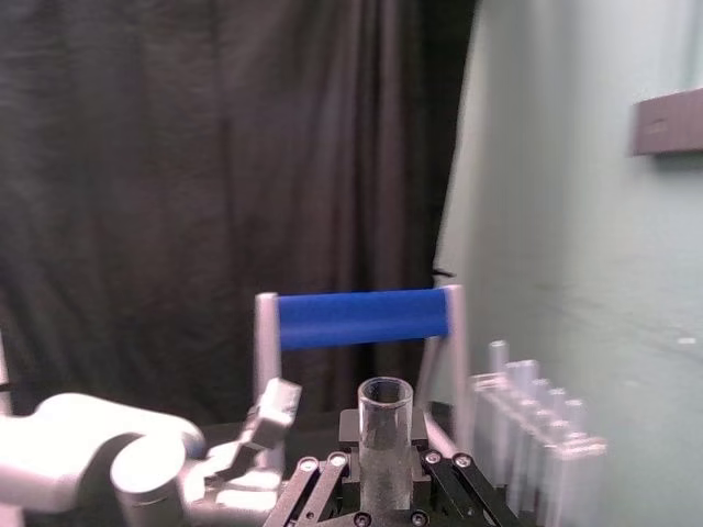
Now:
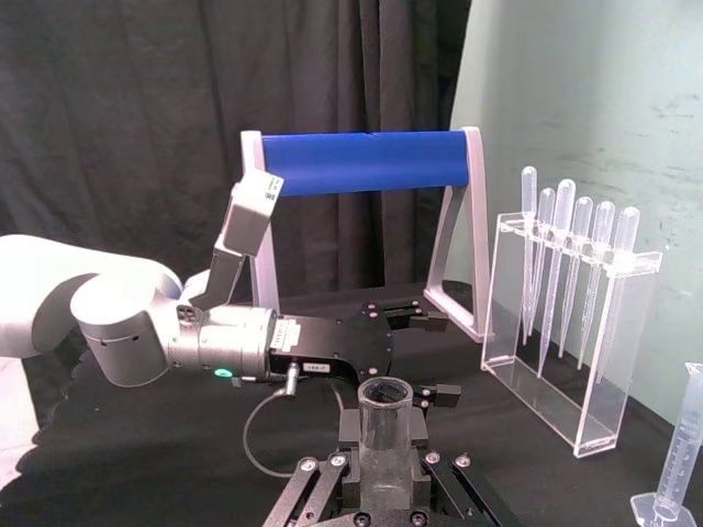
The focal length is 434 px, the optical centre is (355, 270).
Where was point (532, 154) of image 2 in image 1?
[511, 277]
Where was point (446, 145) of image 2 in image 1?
[431, 302]
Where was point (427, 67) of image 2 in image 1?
[418, 211]
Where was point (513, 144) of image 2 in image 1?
[495, 265]
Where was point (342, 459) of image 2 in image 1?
on the gripper
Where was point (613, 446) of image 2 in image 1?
out of view
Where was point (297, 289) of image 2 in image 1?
hidden
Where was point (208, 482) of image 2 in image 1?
out of view
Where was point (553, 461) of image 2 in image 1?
out of view
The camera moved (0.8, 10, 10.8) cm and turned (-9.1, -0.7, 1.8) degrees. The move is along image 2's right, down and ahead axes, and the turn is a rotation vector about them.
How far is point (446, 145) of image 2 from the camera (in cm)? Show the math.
Match in image 1: (431, 302)
Lens distortion: small
With the camera's turn undone = (431, 302) rotated by (9.1, 0.7, -1.8) degrees = (436, 230)
Parallax in y = 230 - 145 = 85 px
Pixels from centre = 230 - 270 = -40 px
Depth = (focal length × move down - pixels from centre × move ahead) / parallax = (434 × 10 - (-40) × 10.8) / 85 = (4340 - (-432)) / 85 = 4772 / 85 = 56.1 cm
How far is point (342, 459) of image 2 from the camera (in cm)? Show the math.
Match in image 1: it moves with the camera, so can't triangulate
Estimated depth ≈ 14.5 cm
